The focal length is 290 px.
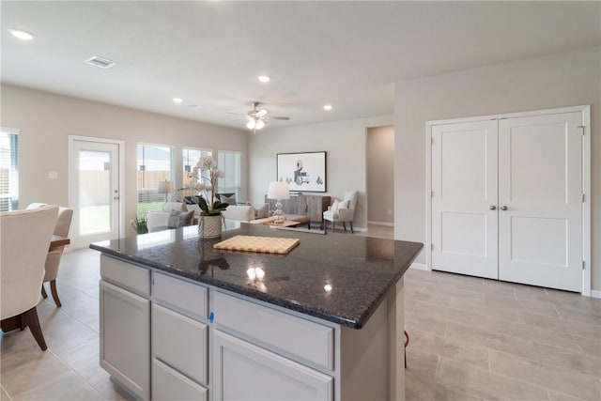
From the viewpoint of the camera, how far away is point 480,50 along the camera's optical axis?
3164mm

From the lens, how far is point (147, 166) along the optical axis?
21.0 feet

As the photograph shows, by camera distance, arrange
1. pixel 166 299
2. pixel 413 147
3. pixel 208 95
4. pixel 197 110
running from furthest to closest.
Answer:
pixel 197 110, pixel 208 95, pixel 413 147, pixel 166 299

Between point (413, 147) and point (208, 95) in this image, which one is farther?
point (208, 95)

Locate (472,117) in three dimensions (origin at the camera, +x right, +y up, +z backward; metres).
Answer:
(2.18, 1.05, -3.66)

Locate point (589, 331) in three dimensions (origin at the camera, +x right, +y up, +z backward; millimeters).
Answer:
(2409, -1089, -2410)

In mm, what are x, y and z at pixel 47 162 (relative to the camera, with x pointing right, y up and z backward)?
(-4209, 625, -4805)

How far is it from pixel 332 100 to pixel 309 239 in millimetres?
4051

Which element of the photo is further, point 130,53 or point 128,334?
point 130,53

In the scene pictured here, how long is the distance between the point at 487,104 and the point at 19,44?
17.6 feet

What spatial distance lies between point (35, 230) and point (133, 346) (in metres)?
1.11

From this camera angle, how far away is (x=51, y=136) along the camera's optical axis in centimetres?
484

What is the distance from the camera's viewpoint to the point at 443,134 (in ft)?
12.6

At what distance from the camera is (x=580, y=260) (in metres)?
3.19

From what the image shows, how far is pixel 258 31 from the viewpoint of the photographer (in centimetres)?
279

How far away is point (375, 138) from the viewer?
8.05m

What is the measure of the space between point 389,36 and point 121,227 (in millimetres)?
5852

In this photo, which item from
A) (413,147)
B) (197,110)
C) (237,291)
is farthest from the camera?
(197,110)

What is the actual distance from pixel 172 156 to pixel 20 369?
218 inches

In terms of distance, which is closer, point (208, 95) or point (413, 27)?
point (413, 27)

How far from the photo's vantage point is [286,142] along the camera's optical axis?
27.1 ft

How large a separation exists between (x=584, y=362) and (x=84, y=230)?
6.90 meters

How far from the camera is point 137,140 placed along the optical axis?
608cm
